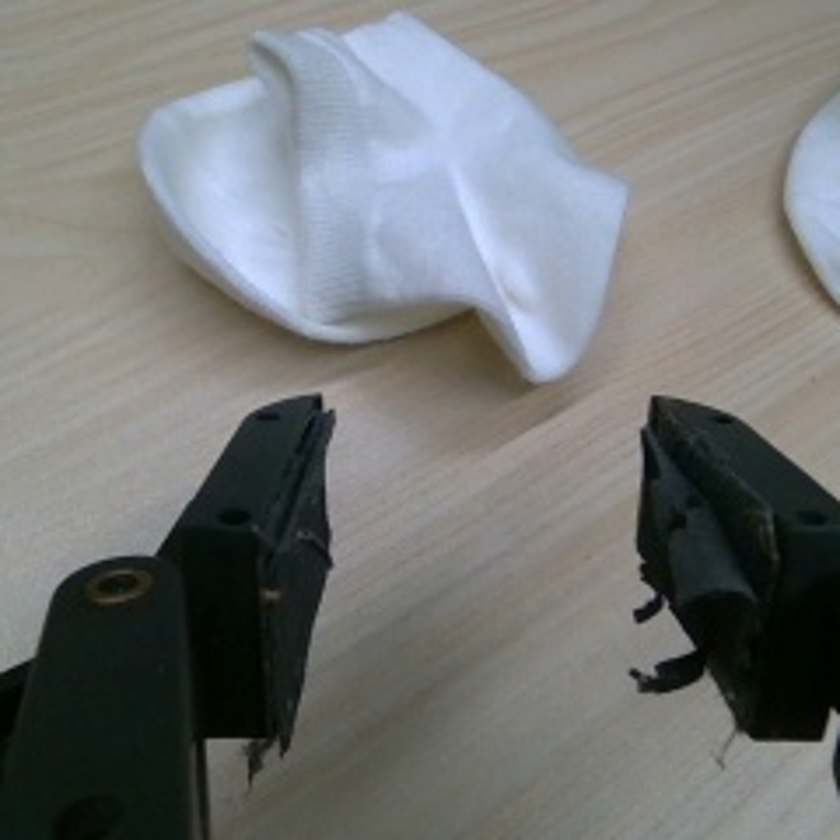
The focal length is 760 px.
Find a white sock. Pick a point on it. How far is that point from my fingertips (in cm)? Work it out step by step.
Where the fingertips would meet: pixel (488, 470), depth ≈ 11.4 cm
White sock: pixel (379, 197), depth ≈ 15.3 cm
Forward = object depth - fingertip depth = 15.3 - 11.4 = 3.9 cm
Right of the fingertips ≈ -1.8 cm
Down from the fingertips ≈ -5.2 cm
Straight-line distance = sqrt(forward^2 + right^2 + down^2) = sqrt(3.9^2 + (-1.8)^2 + (-5.2)^2) = 6.7 cm
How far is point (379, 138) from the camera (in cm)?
16.2
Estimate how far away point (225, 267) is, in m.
0.145
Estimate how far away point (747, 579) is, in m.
0.075
